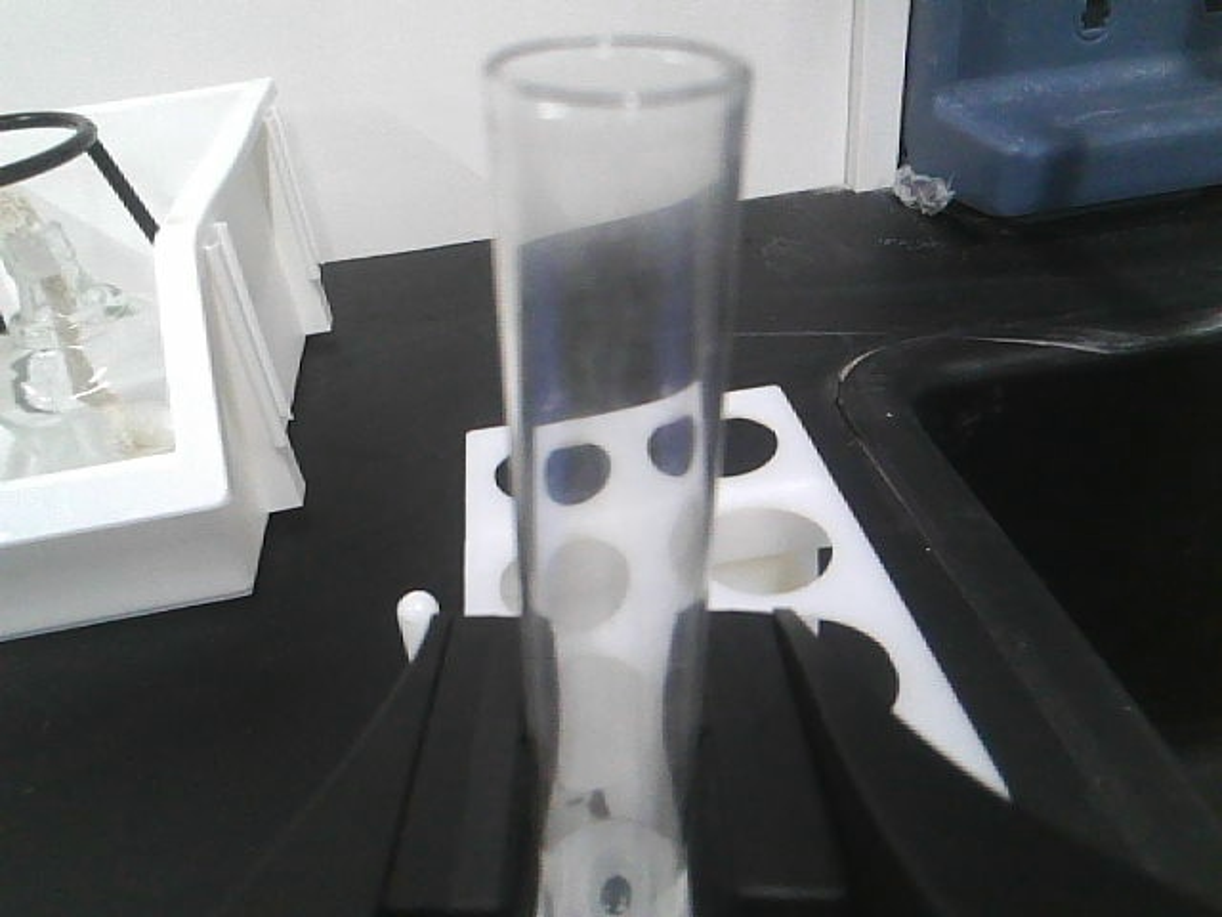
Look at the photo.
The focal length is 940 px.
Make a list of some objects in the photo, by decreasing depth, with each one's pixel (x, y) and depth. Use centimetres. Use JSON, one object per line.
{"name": "crumpled clear plastic", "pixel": [930, 195], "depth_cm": 49.7}
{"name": "blue plastic container", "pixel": [1024, 106], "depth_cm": 48.4}
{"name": "white rack with holes", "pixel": [231, 270], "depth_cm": 29.1}
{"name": "white rack with holes", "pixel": [833, 543], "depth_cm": 16.2}

